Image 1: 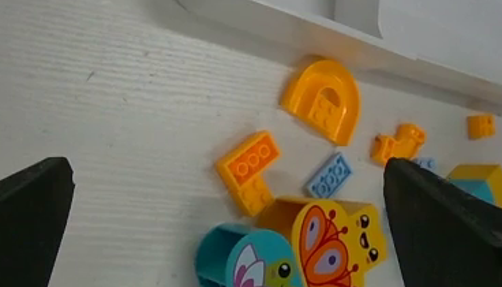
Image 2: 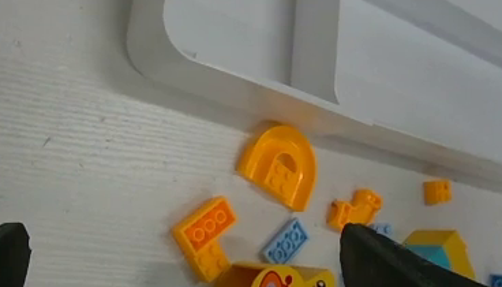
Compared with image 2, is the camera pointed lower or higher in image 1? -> lower
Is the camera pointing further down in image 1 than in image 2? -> yes
